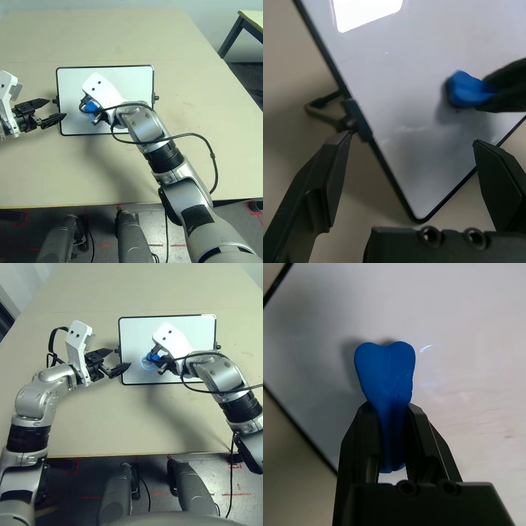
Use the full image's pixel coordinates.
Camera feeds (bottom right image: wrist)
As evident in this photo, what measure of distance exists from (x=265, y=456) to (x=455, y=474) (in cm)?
13.8

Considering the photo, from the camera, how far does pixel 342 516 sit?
6.3 centimetres

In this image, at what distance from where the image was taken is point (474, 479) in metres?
0.144

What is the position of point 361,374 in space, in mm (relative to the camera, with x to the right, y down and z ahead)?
(-17, -10, 112)

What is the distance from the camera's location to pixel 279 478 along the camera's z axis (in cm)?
15.4

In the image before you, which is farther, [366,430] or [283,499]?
[283,499]

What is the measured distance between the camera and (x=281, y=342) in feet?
0.460

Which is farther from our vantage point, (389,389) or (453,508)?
(389,389)

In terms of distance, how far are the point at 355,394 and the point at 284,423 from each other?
2.29 inches

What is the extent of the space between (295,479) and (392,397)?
10.2cm

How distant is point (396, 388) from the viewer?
0.118 m

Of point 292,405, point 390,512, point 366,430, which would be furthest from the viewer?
point 292,405

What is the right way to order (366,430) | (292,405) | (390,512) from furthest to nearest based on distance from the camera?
(292,405) > (366,430) > (390,512)

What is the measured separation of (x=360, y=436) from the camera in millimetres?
90

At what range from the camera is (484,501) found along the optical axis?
0.210ft

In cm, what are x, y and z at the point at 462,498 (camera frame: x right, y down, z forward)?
(2.0, 3.1, 6.4)

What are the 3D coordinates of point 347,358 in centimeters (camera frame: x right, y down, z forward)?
(-3.0, -2.3, 13.7)

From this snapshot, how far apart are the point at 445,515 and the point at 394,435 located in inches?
2.31

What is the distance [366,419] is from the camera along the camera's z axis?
100 mm

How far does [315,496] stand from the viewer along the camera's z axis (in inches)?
6.19

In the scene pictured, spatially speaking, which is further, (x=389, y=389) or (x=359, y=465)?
(x=389, y=389)

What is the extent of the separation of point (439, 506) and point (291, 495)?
137 mm
